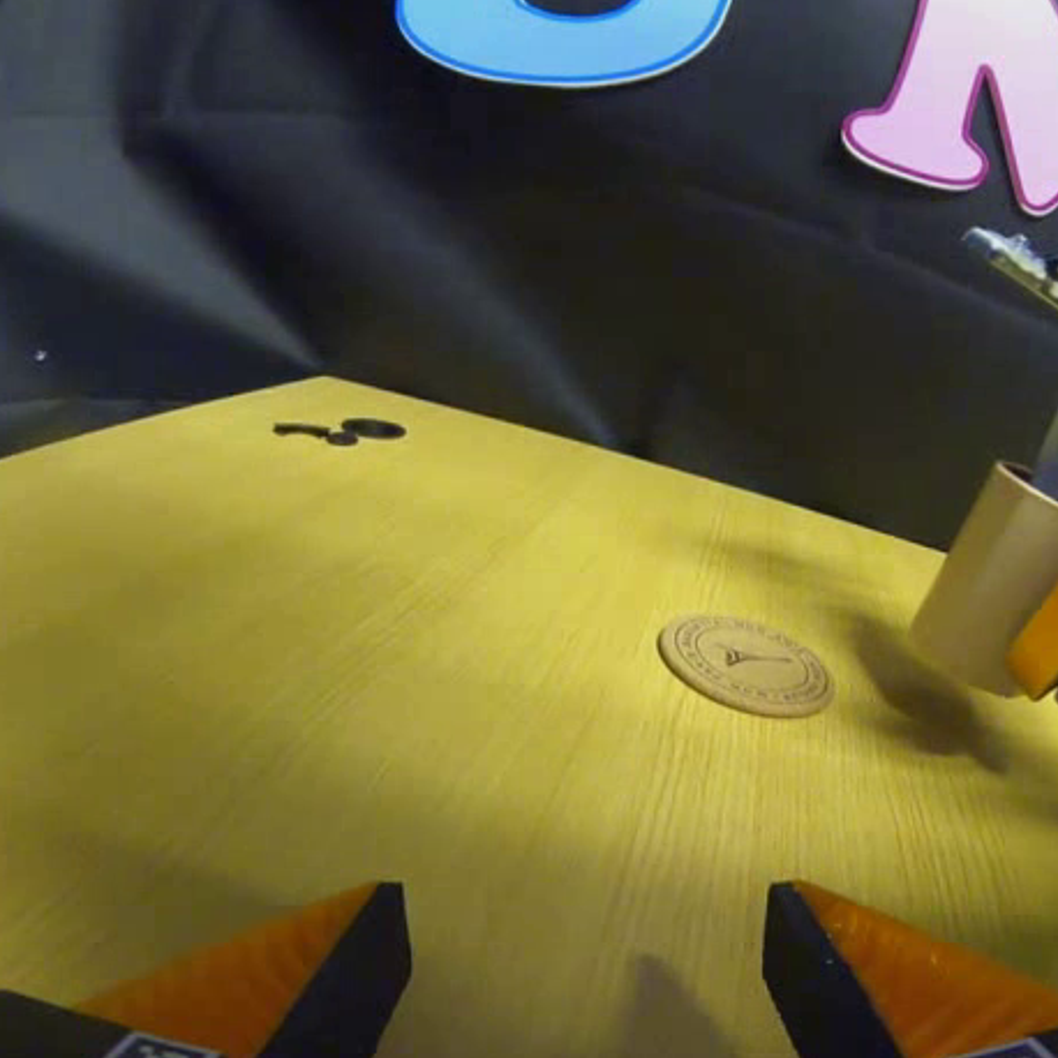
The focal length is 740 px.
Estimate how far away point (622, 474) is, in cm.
61.1
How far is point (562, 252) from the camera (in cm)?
56.3
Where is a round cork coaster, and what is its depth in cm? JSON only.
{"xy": [749, 664], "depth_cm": 35.0}
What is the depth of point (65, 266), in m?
0.502
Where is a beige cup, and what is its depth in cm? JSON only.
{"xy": [987, 546], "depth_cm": 28.8}
